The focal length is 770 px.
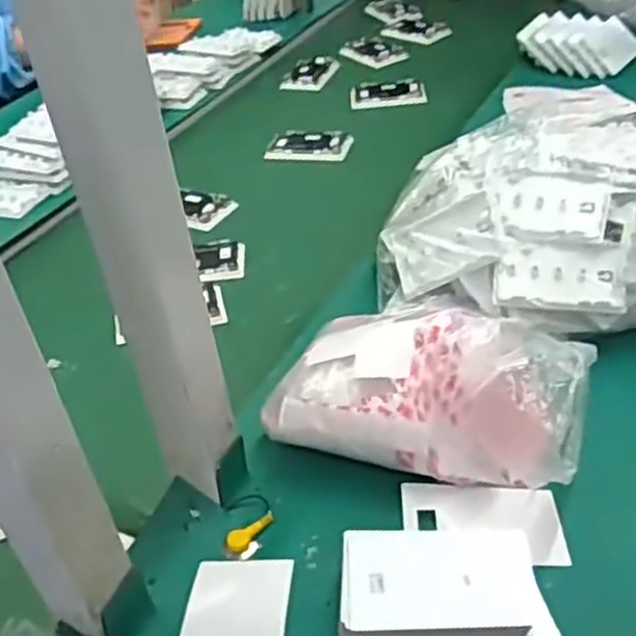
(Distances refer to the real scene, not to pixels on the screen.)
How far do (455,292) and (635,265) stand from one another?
143 millimetres

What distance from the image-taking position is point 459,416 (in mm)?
515

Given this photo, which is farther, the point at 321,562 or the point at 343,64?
the point at 343,64

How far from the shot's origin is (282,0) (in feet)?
3.92

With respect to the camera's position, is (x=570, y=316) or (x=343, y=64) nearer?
(x=570, y=316)

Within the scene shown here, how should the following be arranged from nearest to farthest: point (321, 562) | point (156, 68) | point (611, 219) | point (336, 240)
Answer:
1. point (321, 562)
2. point (611, 219)
3. point (336, 240)
4. point (156, 68)

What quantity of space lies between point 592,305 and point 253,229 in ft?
1.23

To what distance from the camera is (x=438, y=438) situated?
0.52m

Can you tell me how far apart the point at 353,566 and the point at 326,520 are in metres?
0.08

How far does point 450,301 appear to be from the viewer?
67.3 cm

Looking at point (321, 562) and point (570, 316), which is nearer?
point (321, 562)

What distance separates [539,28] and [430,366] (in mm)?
607

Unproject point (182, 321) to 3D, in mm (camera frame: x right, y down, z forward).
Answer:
(-77, 3, 440)

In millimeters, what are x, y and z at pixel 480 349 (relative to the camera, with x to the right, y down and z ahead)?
(106, 22, 503)

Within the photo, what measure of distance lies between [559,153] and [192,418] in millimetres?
384

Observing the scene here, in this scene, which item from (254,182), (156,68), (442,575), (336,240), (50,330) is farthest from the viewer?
(156,68)

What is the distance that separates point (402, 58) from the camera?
1.09 meters

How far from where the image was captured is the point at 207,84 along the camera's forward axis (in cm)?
105.8

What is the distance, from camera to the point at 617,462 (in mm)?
537

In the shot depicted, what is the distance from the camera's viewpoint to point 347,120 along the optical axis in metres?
0.99

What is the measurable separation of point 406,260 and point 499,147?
0.12 metres

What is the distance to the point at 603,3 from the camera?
1.01 metres

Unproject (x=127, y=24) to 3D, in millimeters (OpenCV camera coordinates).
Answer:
(-85, -129, 363)
